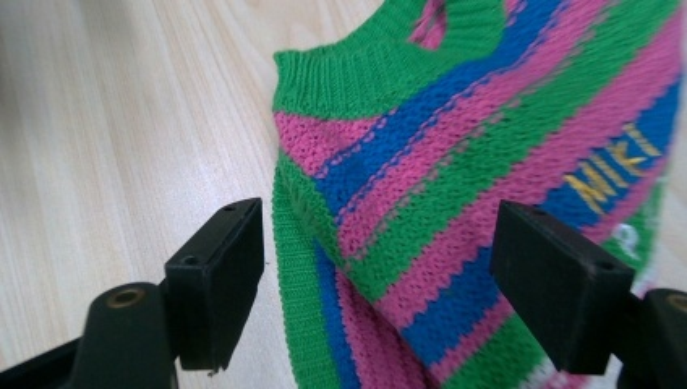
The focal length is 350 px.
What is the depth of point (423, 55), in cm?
12.9
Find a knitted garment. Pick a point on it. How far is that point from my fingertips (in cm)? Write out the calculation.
Where the fingertips would meet: at (370, 214), depth ~ 11.2 cm
Knitted garment: at (480, 101), depth ~ 11.7 cm
Ahead = object depth - fingertip depth = 11.7 - 11.2 = 0.5 cm
Right of the fingertips ~ 3.7 cm
Down from the fingertips ~ -3.7 cm
Distance = sqrt(ahead**2 + right**2 + down**2) = sqrt(0.5**2 + 3.7**2 + (-3.7)**2) = 5.3 cm
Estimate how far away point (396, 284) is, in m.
0.11
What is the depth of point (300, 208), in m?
0.12
